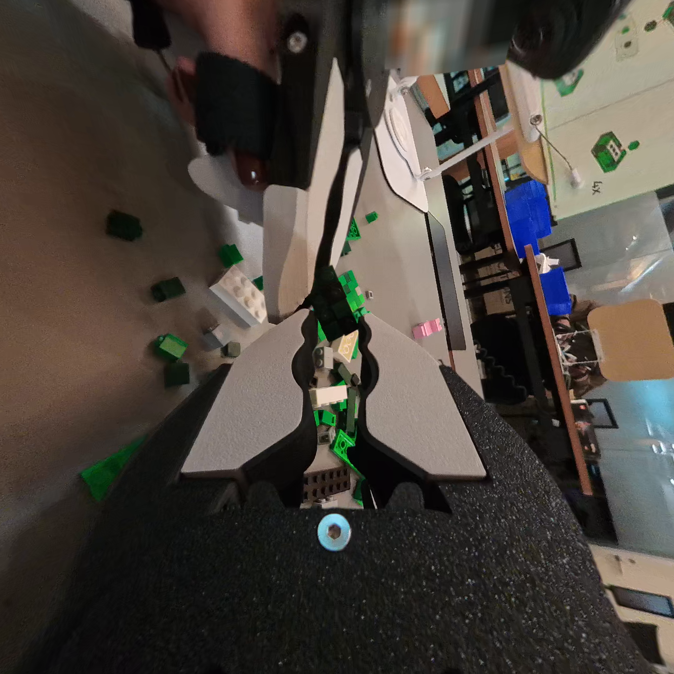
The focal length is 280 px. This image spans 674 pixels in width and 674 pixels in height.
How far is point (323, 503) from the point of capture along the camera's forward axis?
0.180 metres

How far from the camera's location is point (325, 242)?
13.7 cm

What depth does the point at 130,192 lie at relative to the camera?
13.0cm

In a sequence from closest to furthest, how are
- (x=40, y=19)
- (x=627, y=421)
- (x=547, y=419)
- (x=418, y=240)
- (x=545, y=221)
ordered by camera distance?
(x=40, y=19)
(x=418, y=240)
(x=547, y=419)
(x=545, y=221)
(x=627, y=421)

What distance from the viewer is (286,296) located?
116 millimetres

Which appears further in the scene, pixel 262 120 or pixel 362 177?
pixel 362 177

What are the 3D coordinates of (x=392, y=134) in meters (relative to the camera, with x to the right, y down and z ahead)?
(0.080, -0.293, 0.410)

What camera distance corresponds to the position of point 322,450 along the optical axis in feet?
0.646

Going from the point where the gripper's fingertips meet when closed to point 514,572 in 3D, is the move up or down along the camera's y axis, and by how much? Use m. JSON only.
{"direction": "down", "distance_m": 0.047}

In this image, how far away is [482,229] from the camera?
161.4 cm

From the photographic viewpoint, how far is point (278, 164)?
0.307ft

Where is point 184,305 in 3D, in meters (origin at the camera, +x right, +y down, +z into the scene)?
(-0.076, -0.016, 0.140)

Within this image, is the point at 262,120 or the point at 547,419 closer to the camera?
the point at 262,120

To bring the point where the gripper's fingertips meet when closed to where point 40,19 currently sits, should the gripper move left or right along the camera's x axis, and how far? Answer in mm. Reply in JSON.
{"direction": "left", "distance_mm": 121}

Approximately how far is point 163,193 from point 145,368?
0.289 feet

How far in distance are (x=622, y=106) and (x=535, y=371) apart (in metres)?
1.360

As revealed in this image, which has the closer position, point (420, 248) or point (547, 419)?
point (420, 248)

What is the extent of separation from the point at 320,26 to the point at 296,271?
0.224ft

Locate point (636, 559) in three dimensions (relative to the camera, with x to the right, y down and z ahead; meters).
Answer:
(2.879, 2.134, 2.714)

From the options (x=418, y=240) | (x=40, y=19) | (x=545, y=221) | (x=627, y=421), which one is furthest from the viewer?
(x=627, y=421)

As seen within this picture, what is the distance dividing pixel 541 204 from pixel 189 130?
2028mm

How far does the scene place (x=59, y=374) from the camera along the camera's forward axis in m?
0.101

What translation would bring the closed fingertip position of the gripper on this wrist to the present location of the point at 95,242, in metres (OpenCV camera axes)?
(-0.100, -0.029, -0.027)

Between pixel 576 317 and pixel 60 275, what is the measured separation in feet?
8.244

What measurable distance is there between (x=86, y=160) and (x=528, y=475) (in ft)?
0.623

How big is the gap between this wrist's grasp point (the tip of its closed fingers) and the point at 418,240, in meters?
0.350

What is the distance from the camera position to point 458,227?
207.4cm
